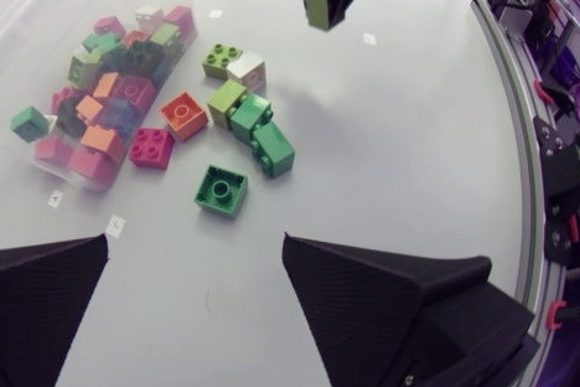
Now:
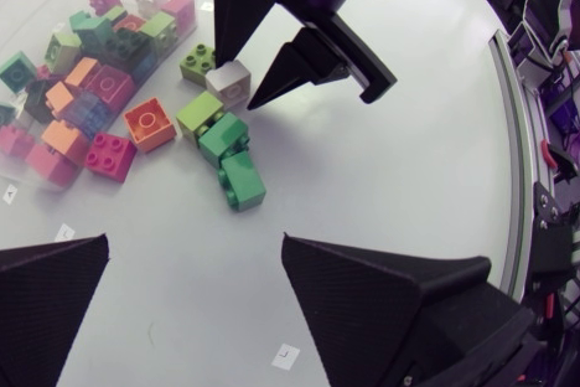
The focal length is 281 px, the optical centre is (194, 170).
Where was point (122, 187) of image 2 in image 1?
[166, 174]
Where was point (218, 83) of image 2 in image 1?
[239, 71]
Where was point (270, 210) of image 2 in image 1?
[301, 174]
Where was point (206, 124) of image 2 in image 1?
[234, 106]
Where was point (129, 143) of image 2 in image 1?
[168, 133]
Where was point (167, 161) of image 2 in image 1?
[203, 146]
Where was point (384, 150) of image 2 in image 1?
[393, 111]
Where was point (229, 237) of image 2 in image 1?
[269, 203]
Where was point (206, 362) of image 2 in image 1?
[262, 326]
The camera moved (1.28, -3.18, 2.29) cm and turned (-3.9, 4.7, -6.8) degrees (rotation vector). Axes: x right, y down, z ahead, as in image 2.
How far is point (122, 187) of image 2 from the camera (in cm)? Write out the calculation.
Same point in image 1: (166, 174)
Lens distortion: small
Corrected for the turn = (166, 174) rotated by (3.9, -4.7, 6.8) degrees = (143, 150)
Shift in y = 150 - 187 = -37 px
Pixels from centre = 150 - 170 = -20 px
Depth = (focal length * move down - pixels from centre * move ahead) / shift = (281 * (-3.18) - (-20) * 2.29) / (-37) = (-893.58 - (-45.8)) / (-37) = -847.78 / (-37) = 22.9 cm
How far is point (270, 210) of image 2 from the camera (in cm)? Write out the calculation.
Same point in image 1: (301, 174)
Lens distortion: too large to triangulate
Estimated depth: about 20.0 cm
